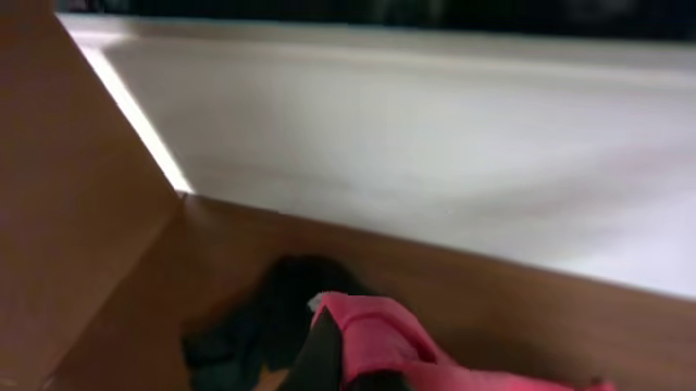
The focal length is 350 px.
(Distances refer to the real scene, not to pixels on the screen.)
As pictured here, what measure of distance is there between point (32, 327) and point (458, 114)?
28.25 inches

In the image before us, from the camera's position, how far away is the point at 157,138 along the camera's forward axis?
27.38 inches

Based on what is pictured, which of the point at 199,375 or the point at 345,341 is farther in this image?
the point at 199,375

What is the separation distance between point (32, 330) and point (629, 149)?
88.4 cm

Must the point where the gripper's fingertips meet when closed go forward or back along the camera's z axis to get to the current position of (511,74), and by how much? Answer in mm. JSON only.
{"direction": "forward", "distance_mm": 296}

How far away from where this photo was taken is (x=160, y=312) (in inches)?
25.34

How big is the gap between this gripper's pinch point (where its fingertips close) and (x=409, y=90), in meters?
0.40

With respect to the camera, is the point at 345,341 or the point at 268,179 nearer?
the point at 345,341

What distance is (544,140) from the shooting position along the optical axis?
43.9 centimetres

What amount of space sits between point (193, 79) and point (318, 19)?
0.22 metres

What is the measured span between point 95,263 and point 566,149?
77.6cm

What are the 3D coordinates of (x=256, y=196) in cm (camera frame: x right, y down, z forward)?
(-19.7, 0.0, 75.3)

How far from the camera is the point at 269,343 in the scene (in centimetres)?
57.7

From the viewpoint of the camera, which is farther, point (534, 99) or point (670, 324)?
point (670, 324)

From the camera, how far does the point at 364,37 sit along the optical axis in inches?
17.20

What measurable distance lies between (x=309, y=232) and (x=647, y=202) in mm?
549

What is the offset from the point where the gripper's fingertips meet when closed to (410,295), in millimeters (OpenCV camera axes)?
(109, 142, 526)

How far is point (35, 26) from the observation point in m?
0.48

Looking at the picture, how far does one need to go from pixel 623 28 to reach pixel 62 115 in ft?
2.50

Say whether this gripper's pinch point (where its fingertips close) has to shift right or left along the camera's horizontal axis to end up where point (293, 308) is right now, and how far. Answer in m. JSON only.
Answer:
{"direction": "left", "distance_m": 0.095}

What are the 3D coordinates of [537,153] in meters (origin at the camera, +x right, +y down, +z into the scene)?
(0.245, -0.055, 0.457)

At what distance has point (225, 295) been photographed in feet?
2.14

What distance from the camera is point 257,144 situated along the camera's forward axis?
2.036 feet

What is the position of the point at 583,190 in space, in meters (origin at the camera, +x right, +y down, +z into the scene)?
(0.320, -0.008, 0.477)

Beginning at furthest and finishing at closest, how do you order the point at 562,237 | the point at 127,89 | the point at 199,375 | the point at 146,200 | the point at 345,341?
the point at 146,200, the point at 127,89, the point at 562,237, the point at 199,375, the point at 345,341

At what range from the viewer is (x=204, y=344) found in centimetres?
54.9

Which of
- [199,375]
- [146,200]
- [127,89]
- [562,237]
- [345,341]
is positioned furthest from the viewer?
[146,200]
